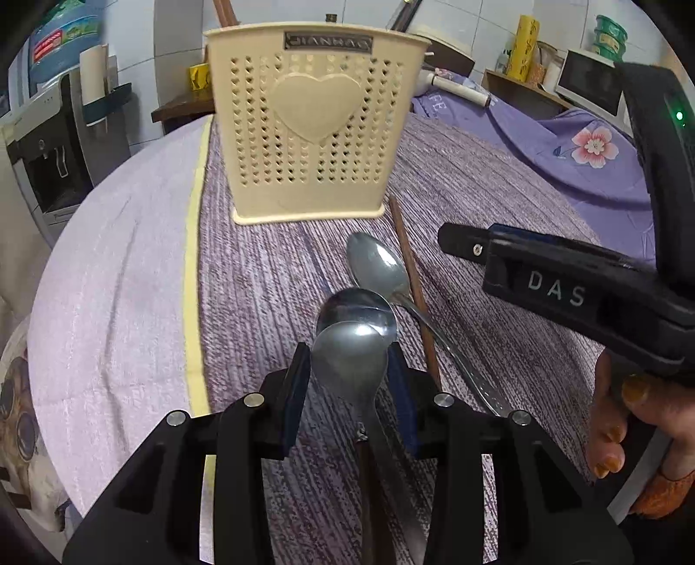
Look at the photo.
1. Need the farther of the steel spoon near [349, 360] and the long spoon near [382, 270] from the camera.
the long spoon
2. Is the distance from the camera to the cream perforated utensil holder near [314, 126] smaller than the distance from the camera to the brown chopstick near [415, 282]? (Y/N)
Y
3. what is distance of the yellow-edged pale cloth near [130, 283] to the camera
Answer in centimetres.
15.7 cm
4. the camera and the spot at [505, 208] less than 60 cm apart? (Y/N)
Y
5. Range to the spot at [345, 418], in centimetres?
12.5 cm
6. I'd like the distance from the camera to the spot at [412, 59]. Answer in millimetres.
125 mm
